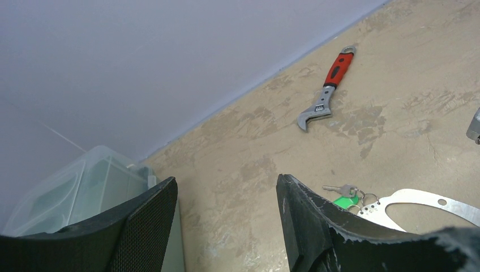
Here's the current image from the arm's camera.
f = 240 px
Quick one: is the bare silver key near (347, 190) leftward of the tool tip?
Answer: no
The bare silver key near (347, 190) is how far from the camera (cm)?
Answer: 38.6cm
